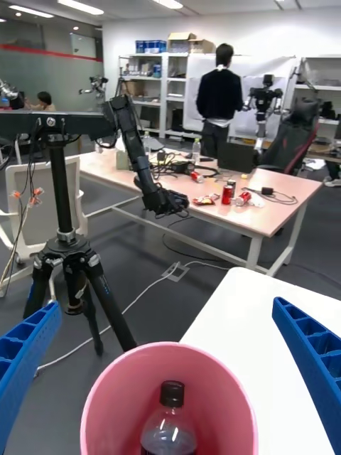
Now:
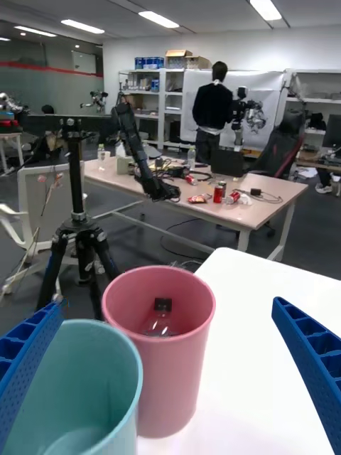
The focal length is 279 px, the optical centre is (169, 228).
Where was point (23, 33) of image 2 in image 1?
[18, 14]
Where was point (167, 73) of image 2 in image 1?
[169, 58]
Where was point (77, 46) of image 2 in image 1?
[75, 28]
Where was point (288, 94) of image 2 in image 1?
[297, 81]
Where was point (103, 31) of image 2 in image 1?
[102, 12]
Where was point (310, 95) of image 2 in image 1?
[320, 82]
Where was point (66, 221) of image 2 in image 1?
[51, 241]
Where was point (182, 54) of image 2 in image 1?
[186, 37]
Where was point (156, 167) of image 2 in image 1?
[158, 161]
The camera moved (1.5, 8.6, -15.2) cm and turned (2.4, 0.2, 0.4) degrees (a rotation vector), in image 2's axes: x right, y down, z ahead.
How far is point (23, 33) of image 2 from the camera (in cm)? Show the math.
Match in image 1: (18, 14)
Lens distortion: small
Without the rotation = (18, 14) rotated by (-2.4, -0.2, -0.4) degrees = (20, 33)
Shift in x = 20 - 23 = -3 px, too small to triangulate
Depth ~ 623.4 cm
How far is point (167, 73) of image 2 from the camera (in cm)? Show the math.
Match in image 1: (169, 58)
Lens distortion: small
Without the rotation = (169, 58) rotated by (-2.4, -0.2, -0.4) degrees = (167, 74)
Shift in y = 74 - 73 = 1 px, too small to triangulate
Depth ~ 679.8 cm
